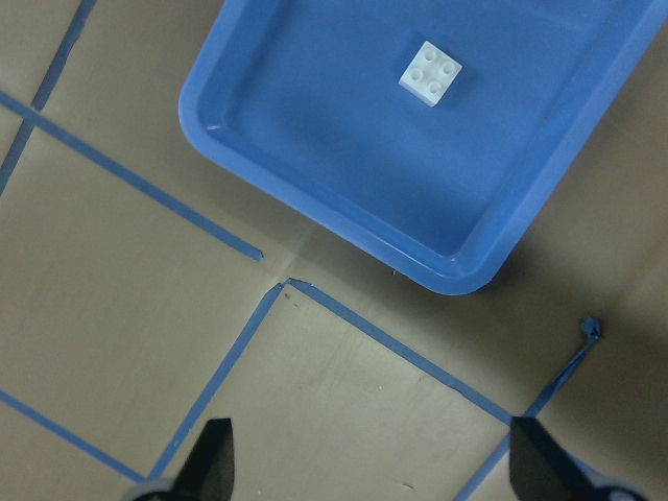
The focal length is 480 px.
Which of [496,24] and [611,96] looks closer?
[611,96]

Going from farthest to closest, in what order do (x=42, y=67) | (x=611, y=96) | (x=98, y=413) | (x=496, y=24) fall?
(x=98, y=413) > (x=42, y=67) > (x=496, y=24) > (x=611, y=96)

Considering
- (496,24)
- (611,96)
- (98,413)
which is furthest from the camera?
(98,413)

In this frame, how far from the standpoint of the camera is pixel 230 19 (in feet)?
1.105

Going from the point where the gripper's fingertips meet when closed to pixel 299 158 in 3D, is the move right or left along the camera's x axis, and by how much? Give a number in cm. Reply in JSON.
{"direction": "left", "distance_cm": 4.2}

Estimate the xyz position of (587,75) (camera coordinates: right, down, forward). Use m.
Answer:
(0.182, -0.129, 0.351)

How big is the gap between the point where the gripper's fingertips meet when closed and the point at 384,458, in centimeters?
29.6

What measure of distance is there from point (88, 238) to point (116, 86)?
0.128m

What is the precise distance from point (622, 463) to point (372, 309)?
25.5 cm

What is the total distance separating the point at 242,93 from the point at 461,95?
6.62 inches

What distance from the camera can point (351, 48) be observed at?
1.199ft

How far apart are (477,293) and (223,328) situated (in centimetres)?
21.5

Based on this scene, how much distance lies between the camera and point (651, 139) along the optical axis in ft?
1.199

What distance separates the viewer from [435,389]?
0.413 metres

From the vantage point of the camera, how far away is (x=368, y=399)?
1.372 ft

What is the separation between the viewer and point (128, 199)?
15.74 inches

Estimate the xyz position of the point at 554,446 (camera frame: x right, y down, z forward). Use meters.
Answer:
(0.057, 0.050, 0.126)

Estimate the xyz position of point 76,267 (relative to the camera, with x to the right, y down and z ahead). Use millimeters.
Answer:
(-222, 13, 413)

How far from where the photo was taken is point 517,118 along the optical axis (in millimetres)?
368

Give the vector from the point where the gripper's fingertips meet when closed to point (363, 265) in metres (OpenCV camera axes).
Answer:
(0.010, -0.047, 0.237)

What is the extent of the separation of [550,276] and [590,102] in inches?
5.28

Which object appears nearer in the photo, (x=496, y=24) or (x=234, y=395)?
(x=496, y=24)

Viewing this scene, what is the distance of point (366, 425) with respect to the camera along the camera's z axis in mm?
423

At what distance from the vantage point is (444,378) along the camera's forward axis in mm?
410

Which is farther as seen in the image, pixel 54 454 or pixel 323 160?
pixel 54 454

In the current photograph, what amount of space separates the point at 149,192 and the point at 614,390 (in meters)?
0.419

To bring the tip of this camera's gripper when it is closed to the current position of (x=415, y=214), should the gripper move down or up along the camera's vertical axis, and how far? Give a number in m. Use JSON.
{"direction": "up", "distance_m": 0.088}
